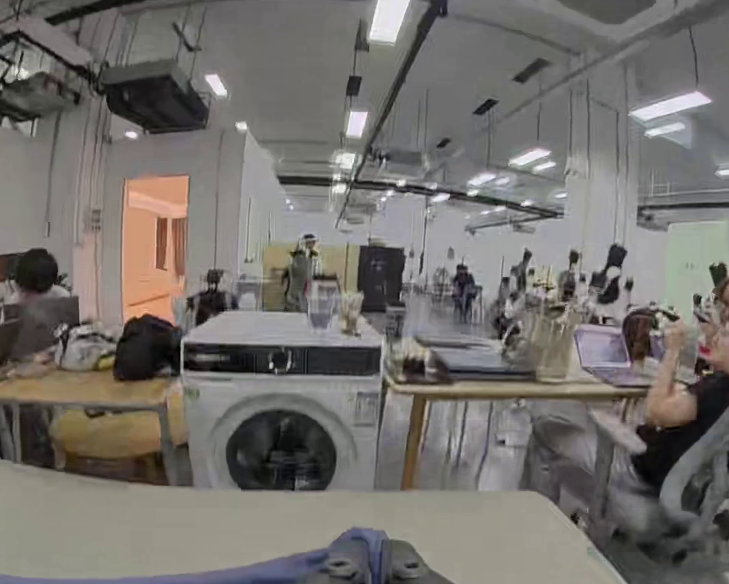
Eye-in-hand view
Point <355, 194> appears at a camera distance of 8.0m.
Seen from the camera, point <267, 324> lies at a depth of 1.3m.
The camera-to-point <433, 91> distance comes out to 7.7m.
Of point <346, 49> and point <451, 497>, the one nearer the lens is point <451, 497>.
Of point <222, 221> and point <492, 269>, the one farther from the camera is point <492, 269>.
